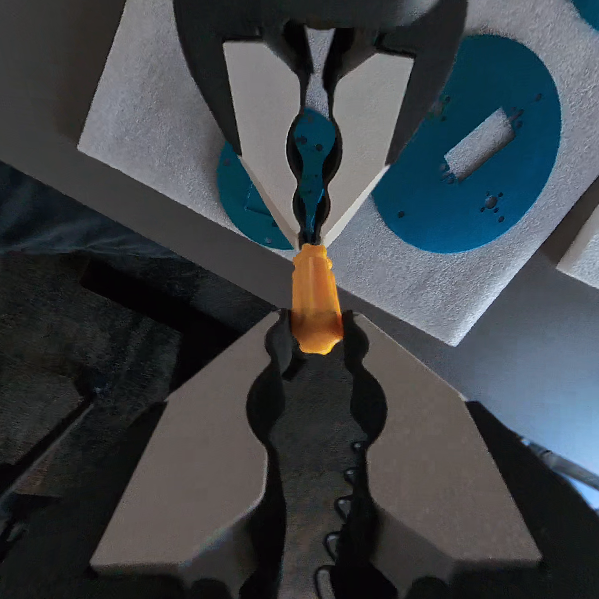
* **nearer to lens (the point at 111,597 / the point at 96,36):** the point at 111,597
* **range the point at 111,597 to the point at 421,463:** 5 centimetres
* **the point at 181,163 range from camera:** 26 centimetres
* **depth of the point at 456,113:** 26 centimetres
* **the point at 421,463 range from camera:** 7 centimetres
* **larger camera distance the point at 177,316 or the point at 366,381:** the point at 177,316
